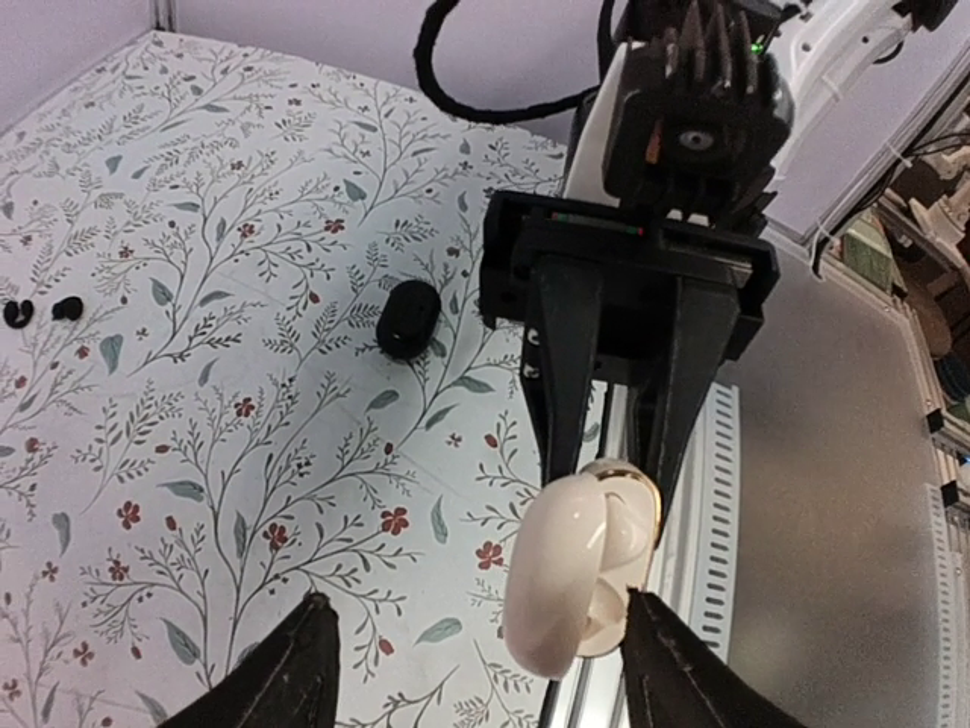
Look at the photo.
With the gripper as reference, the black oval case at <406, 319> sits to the left.
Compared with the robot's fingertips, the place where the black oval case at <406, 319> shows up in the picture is higher.
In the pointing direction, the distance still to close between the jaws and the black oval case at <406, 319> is 273 mm.
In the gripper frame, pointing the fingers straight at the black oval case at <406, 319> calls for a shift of 53 mm to the left and 43 mm down.
